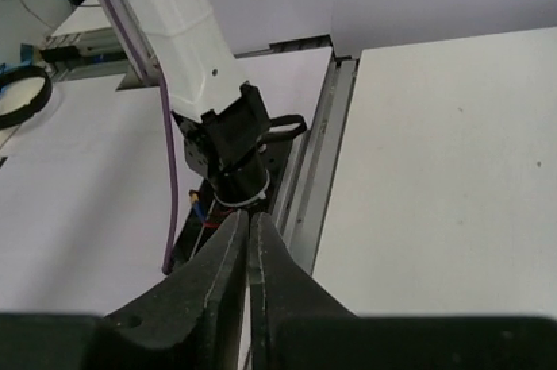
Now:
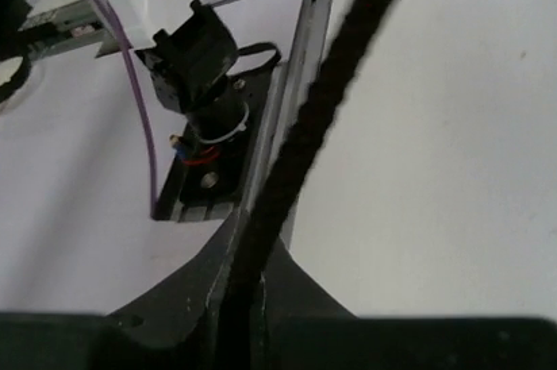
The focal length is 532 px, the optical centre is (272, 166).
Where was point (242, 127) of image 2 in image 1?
[262, 195]
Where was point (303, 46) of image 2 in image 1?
[325, 114]
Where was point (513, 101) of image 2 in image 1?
[525, 209]
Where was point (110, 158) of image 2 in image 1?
[124, 201]
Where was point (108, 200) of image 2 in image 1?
[120, 246]
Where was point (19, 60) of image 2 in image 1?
[41, 82]
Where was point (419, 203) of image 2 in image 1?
[429, 300]
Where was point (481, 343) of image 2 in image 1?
on the gripper
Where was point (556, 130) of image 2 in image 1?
out of view
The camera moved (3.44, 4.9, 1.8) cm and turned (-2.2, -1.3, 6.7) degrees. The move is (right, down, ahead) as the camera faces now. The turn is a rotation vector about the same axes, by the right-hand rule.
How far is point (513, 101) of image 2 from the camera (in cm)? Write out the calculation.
In image 1: (525, 209)
Lens distortion: small
Without the rotation = (525, 209) rotated by (2.2, 1.3, -6.7) degrees = (542, 158)
Shift in y = 158 − 101 = 57 px
Pixels from centre = 158 − 166 = -8 px
Depth = (focal length × move down − pixels from centre × move ahead) / shift = (532 × 4.9 − (-8) × 1.8) / 57 = (2606.8 − (-14.4)) / 57 = 2621.2 / 57 = 46.0 cm
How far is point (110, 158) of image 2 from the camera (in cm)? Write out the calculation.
In image 1: (124, 201)
Lens distortion: small
Without the rotation = (124, 201) rotated by (2.2, 1.3, -6.7) degrees = (141, 197)
Shift in y = 197 − 158 = 39 px
Pixels from centre = 197 − 166 = 31 px
Depth = (focal length × move down − pixels from centre × move ahead) / shift = (532 × 4.9 − 31 × 1.8) / 39 = (2606.8 − 55.8) / 39 = 2551 / 39 = 65.4 cm
